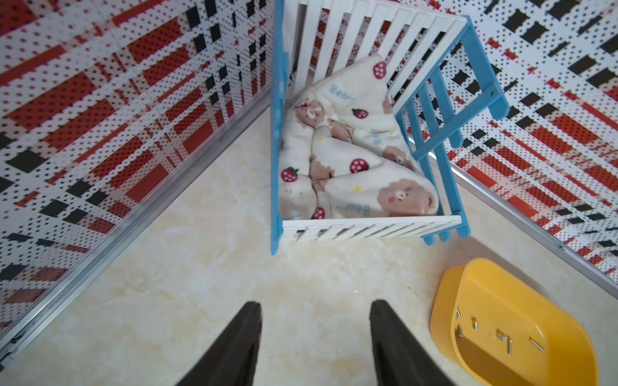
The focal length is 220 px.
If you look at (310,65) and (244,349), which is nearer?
(244,349)

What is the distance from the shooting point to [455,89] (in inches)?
16.60

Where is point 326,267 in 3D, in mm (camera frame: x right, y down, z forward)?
(29, 116, 372)

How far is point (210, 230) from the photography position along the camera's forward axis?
1.172 feet

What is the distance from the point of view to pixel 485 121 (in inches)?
17.12

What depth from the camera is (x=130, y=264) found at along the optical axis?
32.2 cm

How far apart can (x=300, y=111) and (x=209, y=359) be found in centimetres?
37.2

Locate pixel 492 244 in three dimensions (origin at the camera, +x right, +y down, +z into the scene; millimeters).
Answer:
(380, 99, 450)

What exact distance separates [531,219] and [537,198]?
0.196ft

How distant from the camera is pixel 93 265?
13.83 inches

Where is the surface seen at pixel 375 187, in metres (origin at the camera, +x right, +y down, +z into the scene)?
(0.103, -0.008, 0.342)

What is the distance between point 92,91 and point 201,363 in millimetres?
296

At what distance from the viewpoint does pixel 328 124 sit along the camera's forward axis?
0.431 m

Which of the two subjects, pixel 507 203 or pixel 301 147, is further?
pixel 507 203

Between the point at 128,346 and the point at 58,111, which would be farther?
the point at 128,346

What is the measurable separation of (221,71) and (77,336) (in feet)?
1.321

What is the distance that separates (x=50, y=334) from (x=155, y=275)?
0.119m

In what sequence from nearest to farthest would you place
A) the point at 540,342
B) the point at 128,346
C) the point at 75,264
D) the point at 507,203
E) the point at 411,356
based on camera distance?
the point at 411,356 → the point at 128,346 → the point at 75,264 → the point at 540,342 → the point at 507,203

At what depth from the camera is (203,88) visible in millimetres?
369

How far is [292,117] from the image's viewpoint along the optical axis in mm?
385

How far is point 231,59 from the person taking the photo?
38.4 cm

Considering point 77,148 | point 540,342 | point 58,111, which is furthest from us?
point 540,342

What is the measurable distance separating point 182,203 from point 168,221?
0.108 feet
